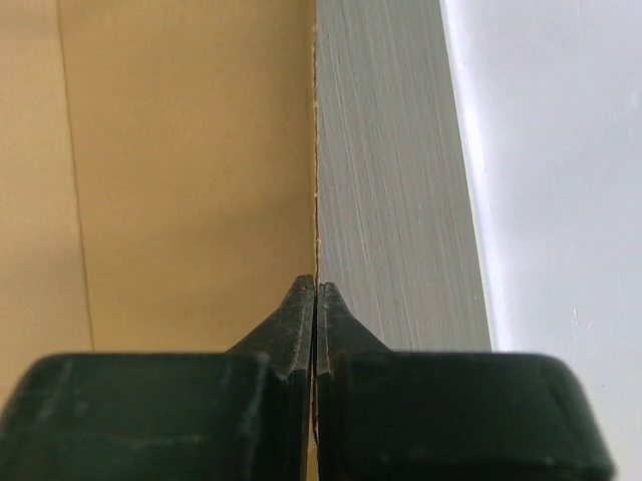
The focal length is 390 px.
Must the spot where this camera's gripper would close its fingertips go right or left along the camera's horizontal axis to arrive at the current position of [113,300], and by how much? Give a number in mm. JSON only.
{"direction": "left", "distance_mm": 137}

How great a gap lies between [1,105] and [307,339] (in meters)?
0.284

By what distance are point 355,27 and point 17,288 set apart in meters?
0.419

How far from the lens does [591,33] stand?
44.7 cm

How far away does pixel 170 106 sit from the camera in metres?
0.249

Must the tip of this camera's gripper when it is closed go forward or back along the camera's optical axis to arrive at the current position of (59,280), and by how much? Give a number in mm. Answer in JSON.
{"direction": "forward", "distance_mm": 111}

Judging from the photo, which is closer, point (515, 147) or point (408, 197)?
point (408, 197)

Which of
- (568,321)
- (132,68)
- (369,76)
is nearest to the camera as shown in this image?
(132,68)

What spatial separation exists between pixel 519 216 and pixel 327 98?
316 mm

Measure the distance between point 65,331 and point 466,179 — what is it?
0.498 meters

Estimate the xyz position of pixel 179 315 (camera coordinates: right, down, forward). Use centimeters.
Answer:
(-9.3, 4.8, 25.3)

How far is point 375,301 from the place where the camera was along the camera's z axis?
0.440m

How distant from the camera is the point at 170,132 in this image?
25.0 cm

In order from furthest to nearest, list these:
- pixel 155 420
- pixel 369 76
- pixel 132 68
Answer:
pixel 369 76, pixel 132 68, pixel 155 420

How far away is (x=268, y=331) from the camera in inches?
3.65

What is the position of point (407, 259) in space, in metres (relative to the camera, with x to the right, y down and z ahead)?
(0.103, 0.023, 0.474)

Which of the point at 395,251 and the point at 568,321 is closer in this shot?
the point at 395,251

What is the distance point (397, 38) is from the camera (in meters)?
0.495

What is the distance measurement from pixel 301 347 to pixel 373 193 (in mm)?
380

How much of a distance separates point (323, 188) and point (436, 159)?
19.2cm

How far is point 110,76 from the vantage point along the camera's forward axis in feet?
0.829

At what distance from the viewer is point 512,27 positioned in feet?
1.696

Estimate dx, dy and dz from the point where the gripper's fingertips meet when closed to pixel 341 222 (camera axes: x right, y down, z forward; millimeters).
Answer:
(23, -36, 272)

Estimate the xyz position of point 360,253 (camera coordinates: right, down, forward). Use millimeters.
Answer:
(42, 14, 433)

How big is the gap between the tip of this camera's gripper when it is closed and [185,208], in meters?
0.137

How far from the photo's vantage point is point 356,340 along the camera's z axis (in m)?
0.088
